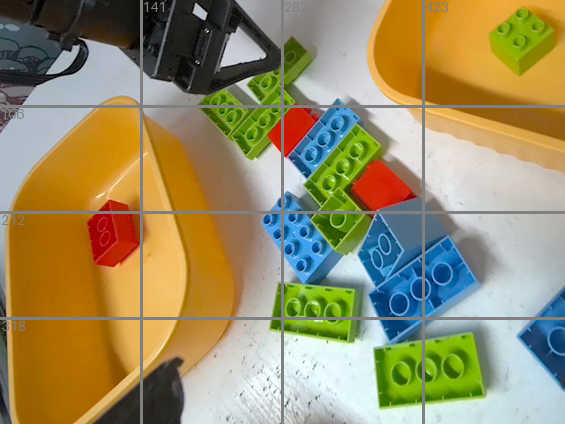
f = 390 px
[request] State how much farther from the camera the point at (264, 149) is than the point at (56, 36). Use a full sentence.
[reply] Along the optical axis, the point at (264, 149) is offset behind the point at (56, 36) by 10.3 centimetres.
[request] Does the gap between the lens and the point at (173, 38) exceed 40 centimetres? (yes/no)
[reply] no
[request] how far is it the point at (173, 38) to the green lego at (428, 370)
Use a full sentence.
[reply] distance from the point at (173, 38) to the green lego at (428, 370) is roughly 25.1 centimetres
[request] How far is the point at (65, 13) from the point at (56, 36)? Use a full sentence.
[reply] The point at (56, 36) lies at a distance from the point at (65, 13) of about 2.3 centimetres.
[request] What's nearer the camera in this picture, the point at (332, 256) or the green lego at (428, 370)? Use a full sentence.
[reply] In this photo, of the point at (332, 256) and the green lego at (428, 370), the one closer to the camera is the green lego at (428, 370).
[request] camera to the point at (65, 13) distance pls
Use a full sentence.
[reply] The photo places the point at (65, 13) at a depth of 24.9 centimetres.
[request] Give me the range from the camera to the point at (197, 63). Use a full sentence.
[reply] The point at (197, 63) sits 28.1 centimetres from the camera.
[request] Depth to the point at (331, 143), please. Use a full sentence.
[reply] The point at (331, 143) is at a depth of 31.7 centimetres.
